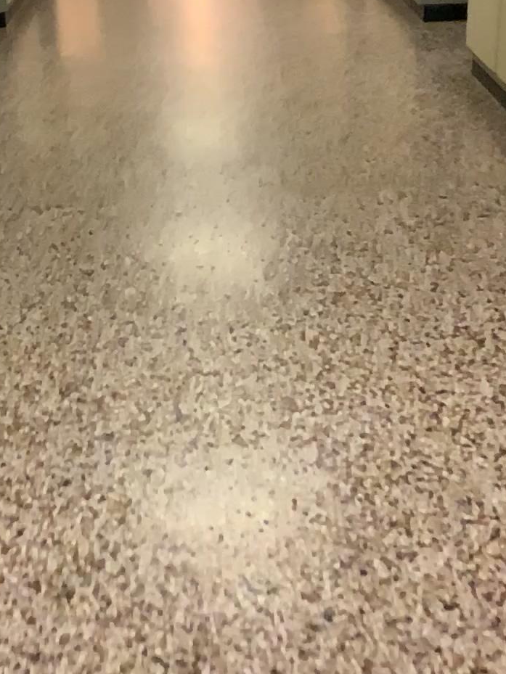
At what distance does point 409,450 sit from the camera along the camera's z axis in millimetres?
2741

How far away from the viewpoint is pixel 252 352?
3.21 metres

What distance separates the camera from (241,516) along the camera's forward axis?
8.30 feet

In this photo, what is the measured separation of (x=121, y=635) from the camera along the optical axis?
218 centimetres

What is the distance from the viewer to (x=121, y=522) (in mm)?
2518

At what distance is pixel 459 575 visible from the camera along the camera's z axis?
7.62 ft

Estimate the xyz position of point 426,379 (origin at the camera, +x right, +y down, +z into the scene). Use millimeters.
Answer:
(450, 112, 3039)

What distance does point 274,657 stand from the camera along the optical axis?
2121 mm

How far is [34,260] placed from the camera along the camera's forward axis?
3856mm

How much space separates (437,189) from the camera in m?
4.32
